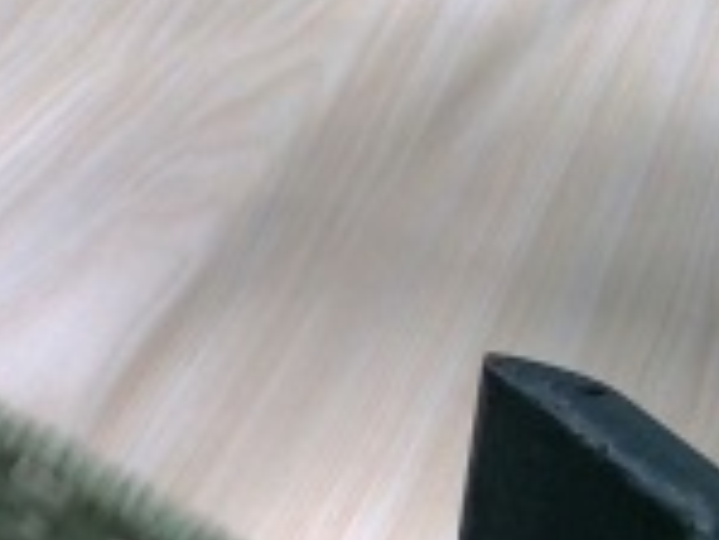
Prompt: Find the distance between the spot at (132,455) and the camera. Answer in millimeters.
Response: Roughly 285 mm.

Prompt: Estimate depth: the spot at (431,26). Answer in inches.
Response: I'd estimate 18.6 in.

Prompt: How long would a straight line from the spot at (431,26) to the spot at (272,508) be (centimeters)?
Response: Roughly 25.4 cm in a straight line.

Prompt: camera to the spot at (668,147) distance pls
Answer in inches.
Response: Depth: 18.1 in.

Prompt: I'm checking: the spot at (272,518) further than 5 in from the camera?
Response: yes

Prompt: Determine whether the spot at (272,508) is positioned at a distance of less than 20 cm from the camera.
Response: no

